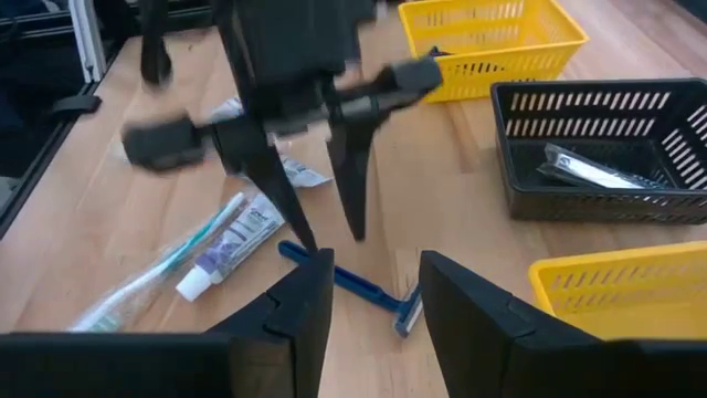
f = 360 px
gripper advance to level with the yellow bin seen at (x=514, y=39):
347 mm
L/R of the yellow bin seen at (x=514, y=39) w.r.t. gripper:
right
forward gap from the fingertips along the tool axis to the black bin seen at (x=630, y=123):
200 mm
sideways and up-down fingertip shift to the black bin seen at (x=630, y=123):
right 218 mm / up 14 mm
